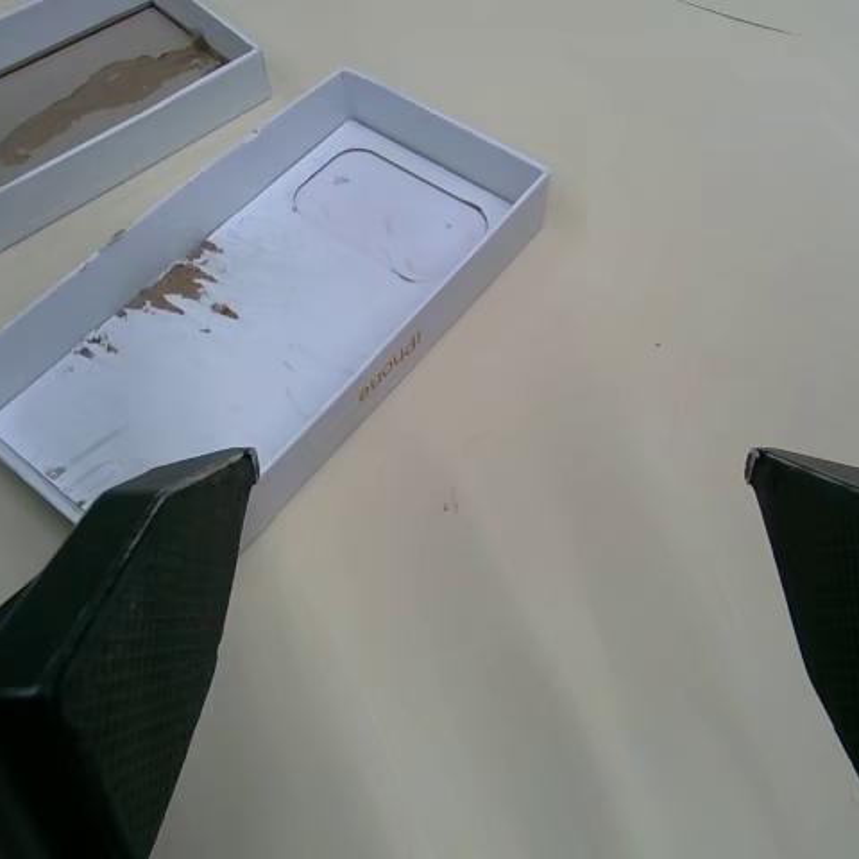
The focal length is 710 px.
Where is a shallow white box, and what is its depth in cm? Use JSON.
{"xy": [260, 312], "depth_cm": 23.2}
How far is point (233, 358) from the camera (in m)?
0.222
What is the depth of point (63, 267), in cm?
24.2
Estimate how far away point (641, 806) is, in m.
0.164
